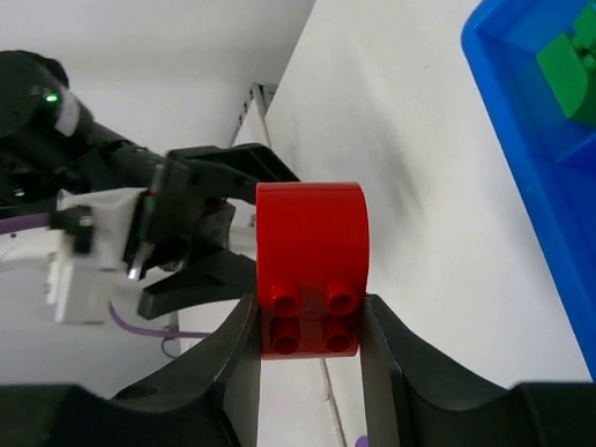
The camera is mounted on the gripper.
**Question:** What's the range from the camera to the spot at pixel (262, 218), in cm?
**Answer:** 12.8 centimetres, roughly.

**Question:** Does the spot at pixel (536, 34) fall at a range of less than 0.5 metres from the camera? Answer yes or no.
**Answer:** Yes

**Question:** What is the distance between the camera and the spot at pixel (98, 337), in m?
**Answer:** The spot at pixel (98, 337) sits about 1.302 metres away.

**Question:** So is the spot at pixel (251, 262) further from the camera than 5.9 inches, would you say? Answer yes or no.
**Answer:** Yes

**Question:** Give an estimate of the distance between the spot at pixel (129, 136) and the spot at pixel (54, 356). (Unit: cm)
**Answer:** It comes to 80.8 centimetres.

